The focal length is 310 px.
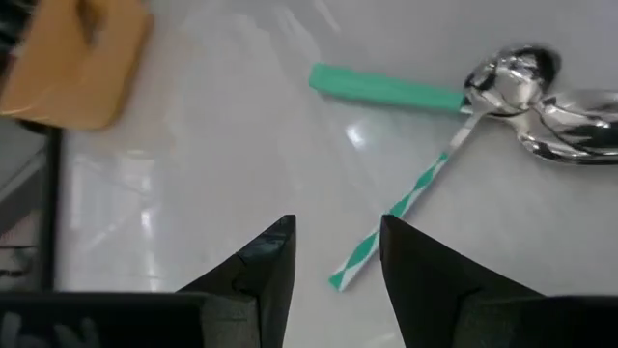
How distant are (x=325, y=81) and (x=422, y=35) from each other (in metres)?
0.071

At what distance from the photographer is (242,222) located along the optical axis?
0.243 meters

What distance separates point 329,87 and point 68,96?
0.305 metres

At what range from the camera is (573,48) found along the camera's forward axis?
0.159 metres

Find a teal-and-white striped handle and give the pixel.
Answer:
(396, 210)

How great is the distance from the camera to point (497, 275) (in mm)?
64

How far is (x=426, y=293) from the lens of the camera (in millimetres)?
77

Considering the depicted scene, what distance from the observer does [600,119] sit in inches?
5.53

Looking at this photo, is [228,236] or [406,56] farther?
[228,236]

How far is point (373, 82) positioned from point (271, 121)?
0.094 meters

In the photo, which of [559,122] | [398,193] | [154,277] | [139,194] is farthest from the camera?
[139,194]

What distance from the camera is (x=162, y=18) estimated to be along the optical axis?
0.421m

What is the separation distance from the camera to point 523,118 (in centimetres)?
15.9

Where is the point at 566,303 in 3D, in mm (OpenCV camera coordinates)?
(32, 16, 39)

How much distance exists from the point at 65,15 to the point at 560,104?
1.915ft

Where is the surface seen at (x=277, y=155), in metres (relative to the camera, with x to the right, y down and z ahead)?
(-0.026, -0.017, 0.244)

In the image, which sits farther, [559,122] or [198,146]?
[198,146]

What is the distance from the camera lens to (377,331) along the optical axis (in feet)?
0.551
